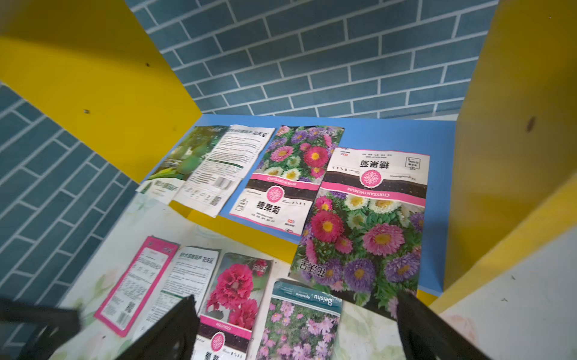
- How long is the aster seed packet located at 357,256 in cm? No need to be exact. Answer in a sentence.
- It's 18 centimetres long.
